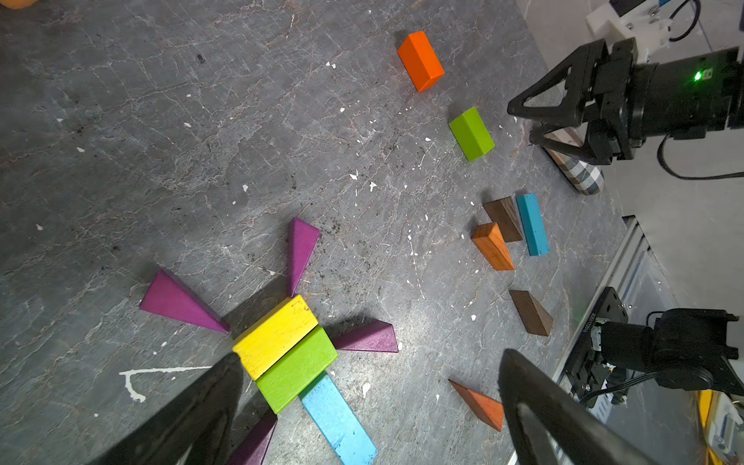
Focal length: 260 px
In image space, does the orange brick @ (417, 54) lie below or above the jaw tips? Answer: In the photo, the orange brick @ (417, 54) is above the jaw tips.
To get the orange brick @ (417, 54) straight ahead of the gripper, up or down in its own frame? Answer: Move up.
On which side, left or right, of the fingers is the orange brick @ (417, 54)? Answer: Hmm, right.
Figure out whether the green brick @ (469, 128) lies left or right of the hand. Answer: Looks like right.
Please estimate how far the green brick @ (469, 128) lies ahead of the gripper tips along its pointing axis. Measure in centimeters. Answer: Approx. 30.0 centimeters.
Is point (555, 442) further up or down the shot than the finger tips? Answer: In the shot, point (555, 442) appears further down.
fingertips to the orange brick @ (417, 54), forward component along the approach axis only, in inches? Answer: Estimated 12.7 inches.
